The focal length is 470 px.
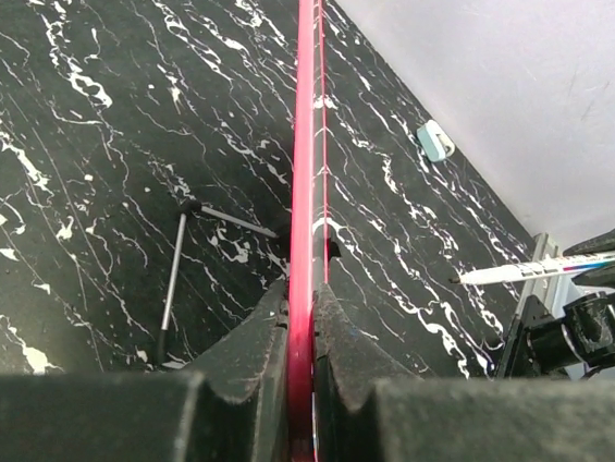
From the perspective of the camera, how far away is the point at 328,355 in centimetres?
8.4

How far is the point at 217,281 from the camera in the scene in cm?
41.2

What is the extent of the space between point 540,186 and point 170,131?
0.65 meters

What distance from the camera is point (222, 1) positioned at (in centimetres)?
61.9

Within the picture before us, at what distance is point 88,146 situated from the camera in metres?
0.40

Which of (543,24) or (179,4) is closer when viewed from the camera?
(179,4)

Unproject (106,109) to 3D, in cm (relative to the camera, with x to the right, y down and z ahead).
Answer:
(-18.4, -11.1, 42.9)

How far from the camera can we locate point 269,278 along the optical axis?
44.8cm

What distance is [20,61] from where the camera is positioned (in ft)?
1.31

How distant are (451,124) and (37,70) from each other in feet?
2.17

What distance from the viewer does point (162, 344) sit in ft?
1.16

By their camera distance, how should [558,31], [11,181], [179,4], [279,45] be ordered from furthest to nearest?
[558,31] > [279,45] > [179,4] > [11,181]

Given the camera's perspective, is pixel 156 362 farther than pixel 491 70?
No

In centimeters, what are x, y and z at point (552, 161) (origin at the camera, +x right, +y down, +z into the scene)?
(41.4, -11.7, 79.1)

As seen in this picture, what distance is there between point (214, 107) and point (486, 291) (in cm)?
44.2

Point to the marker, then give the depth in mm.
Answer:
[551, 267], 272 mm

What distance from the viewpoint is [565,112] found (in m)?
0.75

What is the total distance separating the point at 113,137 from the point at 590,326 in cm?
57.7
